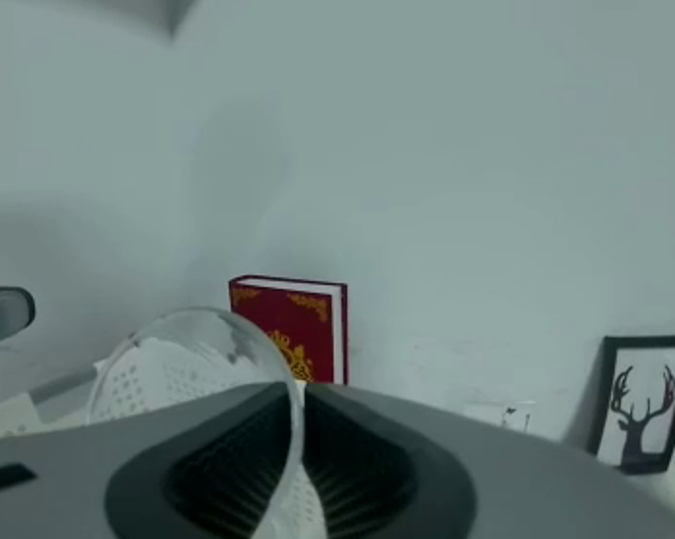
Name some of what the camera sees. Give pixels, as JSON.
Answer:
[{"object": "cup", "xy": [183, 340]}]

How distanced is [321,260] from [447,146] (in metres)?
0.252

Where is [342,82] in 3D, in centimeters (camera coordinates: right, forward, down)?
(1.4, 39.7, -28.4)

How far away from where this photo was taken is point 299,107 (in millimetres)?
429

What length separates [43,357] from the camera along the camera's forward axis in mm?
347

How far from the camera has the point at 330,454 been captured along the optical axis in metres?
0.092

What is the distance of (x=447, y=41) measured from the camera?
1.096 ft

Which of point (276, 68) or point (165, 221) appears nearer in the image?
point (276, 68)

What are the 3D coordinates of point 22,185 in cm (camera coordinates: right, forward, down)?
(-50.0, 29.8, -12.6)

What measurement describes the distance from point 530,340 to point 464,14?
18.03 inches

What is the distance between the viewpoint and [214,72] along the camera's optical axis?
1.548 feet

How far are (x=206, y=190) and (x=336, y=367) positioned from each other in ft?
1.359

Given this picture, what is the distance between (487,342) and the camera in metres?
0.399

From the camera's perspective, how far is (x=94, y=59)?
358 millimetres

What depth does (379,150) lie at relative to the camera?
403mm

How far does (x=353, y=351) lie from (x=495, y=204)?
30.2 centimetres

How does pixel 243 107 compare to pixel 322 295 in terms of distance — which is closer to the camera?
pixel 322 295

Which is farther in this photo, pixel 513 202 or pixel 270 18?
pixel 270 18
